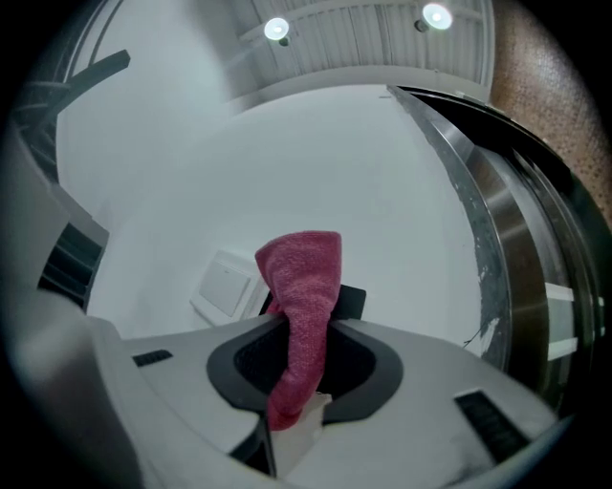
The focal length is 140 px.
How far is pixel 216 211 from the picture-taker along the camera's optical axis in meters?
0.220

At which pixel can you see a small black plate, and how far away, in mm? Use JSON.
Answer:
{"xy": [351, 303], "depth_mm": 102}

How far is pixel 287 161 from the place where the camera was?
0.250m

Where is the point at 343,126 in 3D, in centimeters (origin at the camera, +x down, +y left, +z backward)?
(-28.1, -9.5, -30.1)

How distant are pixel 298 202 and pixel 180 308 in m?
0.202

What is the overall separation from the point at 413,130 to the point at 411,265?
0.332m

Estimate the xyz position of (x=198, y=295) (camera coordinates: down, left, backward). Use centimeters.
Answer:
(6.5, 12.3, -13.6)

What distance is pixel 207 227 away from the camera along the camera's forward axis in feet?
0.664

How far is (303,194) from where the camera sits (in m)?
0.185

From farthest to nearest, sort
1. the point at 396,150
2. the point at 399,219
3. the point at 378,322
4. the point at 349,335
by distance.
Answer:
the point at 396,150
the point at 399,219
the point at 378,322
the point at 349,335

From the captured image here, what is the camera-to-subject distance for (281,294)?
0.092m

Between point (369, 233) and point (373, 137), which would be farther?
point (373, 137)

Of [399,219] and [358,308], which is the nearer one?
[358,308]

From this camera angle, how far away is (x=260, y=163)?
27.7 cm

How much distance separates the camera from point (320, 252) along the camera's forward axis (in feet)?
0.320

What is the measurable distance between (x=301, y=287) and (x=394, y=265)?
0.262 feet

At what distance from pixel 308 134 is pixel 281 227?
11.54 inches

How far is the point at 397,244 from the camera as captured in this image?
4.64 inches
